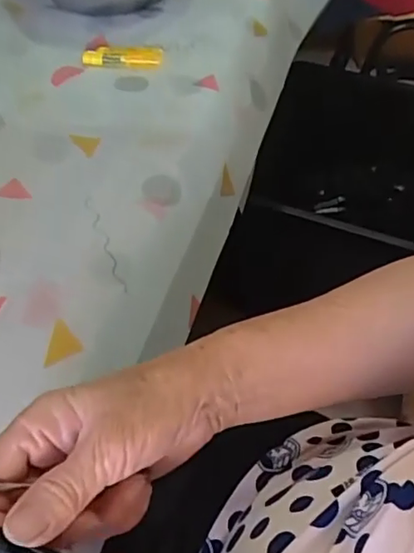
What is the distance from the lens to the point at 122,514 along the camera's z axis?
0.267 meters

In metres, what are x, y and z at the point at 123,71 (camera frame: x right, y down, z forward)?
(-0.082, -0.201, 0.547)

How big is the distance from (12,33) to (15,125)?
0.156 meters

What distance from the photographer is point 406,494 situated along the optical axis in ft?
0.802

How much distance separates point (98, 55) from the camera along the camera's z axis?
55.7cm

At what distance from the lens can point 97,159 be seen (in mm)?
468

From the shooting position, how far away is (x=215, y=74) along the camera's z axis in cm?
54.3

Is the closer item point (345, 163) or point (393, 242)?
point (393, 242)

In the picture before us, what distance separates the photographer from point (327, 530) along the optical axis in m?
0.264

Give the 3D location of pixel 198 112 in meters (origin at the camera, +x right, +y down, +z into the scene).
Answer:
(-0.008, -0.156, 0.527)

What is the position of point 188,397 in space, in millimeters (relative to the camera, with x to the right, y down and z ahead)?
(-9, 60, 274)

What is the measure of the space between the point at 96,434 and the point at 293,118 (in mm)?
888

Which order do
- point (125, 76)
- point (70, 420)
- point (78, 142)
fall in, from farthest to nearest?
point (125, 76) → point (78, 142) → point (70, 420)

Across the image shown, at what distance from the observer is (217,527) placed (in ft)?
1.188

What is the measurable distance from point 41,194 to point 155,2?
310 millimetres

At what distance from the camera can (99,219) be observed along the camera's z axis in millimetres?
422

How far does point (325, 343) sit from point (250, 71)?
1.197ft

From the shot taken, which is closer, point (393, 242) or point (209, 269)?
point (209, 269)

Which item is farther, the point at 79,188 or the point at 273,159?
the point at 273,159

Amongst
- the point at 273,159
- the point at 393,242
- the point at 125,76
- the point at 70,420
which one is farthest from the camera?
the point at 273,159

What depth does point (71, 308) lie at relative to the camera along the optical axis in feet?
1.232

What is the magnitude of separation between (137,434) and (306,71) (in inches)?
36.71

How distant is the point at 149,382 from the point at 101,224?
7.12 inches
